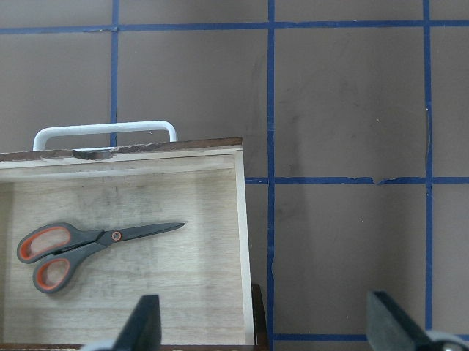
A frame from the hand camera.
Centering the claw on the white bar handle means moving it 0.23 m to the left and 0.08 m up.
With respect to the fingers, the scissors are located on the left.
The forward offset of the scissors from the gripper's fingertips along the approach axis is 0.23 m.
